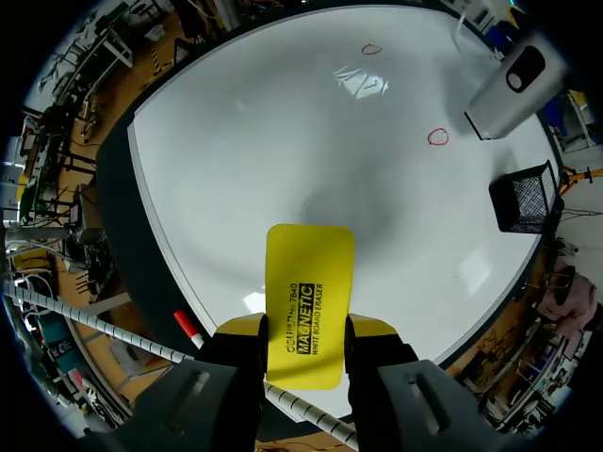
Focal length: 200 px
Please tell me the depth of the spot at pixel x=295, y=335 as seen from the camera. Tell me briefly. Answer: Somewhere near 0.099 m.
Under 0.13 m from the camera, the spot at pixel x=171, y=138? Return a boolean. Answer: False
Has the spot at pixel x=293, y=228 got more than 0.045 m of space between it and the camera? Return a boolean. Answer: True
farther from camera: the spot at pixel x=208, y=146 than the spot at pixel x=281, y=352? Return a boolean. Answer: True
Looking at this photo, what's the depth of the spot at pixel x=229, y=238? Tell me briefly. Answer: Roughly 0.193 m from the viewpoint.
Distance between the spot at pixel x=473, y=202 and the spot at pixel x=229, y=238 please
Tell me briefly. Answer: ~0.294 m
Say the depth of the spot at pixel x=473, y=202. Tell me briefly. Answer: 0.184 m, roughly.
